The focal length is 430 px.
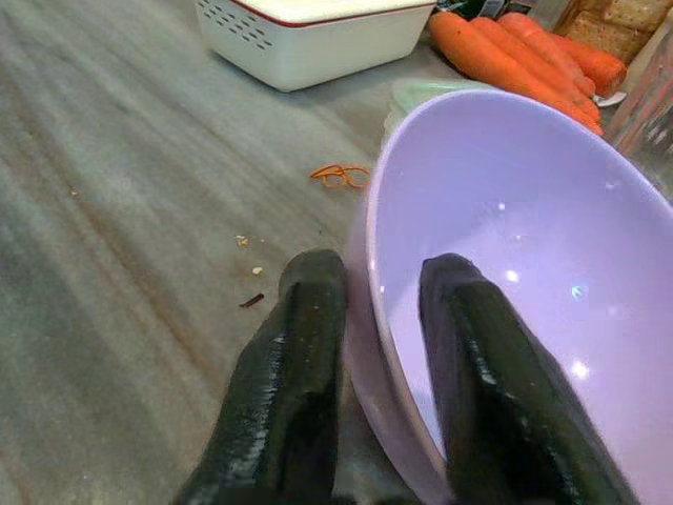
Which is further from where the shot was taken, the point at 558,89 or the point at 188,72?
the point at 558,89

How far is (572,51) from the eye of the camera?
0.455m

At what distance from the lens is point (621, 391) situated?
0.518 feet

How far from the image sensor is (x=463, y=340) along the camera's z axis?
67 mm

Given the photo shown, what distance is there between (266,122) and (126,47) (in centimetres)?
12.6

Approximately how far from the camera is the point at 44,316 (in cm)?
15.7

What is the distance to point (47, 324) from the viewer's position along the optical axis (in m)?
0.155

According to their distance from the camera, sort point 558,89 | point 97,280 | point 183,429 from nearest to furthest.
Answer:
point 183,429 < point 97,280 < point 558,89

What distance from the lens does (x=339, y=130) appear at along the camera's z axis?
0.965ft

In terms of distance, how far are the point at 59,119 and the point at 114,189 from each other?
6.7 cm

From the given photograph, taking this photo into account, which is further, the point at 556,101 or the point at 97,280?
the point at 556,101

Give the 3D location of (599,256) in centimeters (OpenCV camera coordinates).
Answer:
(10.4, 0.3, 16.9)

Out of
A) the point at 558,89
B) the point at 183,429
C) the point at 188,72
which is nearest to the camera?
the point at 183,429

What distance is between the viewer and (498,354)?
6.4cm

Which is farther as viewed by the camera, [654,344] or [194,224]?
[194,224]

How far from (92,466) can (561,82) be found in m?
0.433

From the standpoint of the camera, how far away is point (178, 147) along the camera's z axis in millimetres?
241

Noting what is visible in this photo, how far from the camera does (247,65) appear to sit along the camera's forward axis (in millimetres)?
303

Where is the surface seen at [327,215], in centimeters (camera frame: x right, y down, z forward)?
(-0.6, -1.8, 23.0)

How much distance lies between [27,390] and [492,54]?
42.0 cm

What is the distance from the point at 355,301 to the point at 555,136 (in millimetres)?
115

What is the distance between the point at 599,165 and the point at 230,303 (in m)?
0.154

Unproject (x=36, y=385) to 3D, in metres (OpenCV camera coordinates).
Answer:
(-0.099, 0.045, 0.140)
